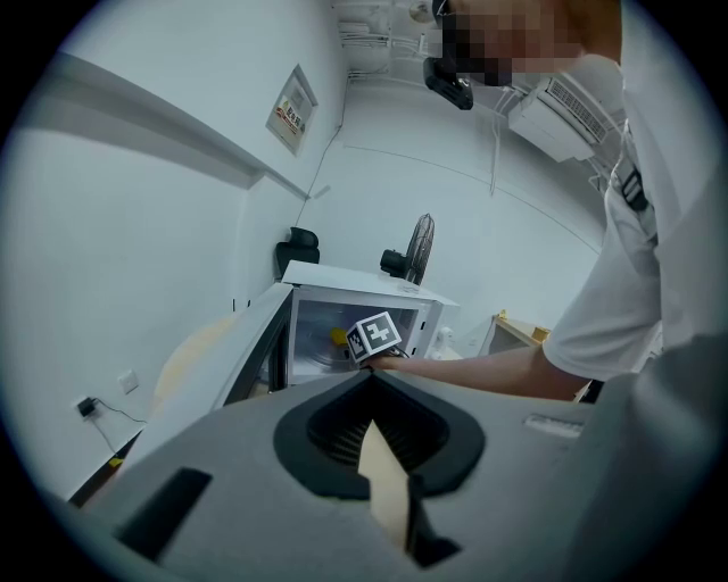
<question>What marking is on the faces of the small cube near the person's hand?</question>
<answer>Black-and-white square marker patterns</answer>
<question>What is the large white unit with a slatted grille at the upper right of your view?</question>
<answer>An air conditioner</answer>
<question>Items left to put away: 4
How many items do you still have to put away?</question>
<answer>I still have 4 items to put away.</answer>
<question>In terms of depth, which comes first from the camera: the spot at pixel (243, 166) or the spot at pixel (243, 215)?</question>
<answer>The spot at pixel (243, 166), I think.</answer>
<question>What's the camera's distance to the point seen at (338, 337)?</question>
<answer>Somewhere near 1.6 feet.</answer>
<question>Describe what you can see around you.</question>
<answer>I'm looking through a fisheye lens at a white-walled room, where a person in a white short-sleeved top is reaching toward an open white box-like appliance. A fan and a black chair back stand behind it, and an air conditioning unit is mounted high up on the right. A grey surface with a black-rimmed opening fills the lower part of my view.</answer>
